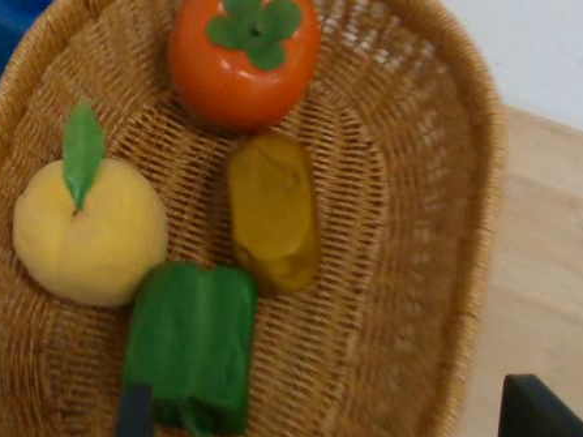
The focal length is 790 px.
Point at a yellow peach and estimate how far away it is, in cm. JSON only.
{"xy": [89, 234], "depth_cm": 39.2}
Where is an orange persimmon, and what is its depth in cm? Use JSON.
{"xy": [241, 59], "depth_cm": 42.9}
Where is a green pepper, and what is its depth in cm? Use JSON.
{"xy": [193, 345], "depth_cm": 37.5}
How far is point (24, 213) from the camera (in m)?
0.402
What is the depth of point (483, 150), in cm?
40.5
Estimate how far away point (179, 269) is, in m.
0.397
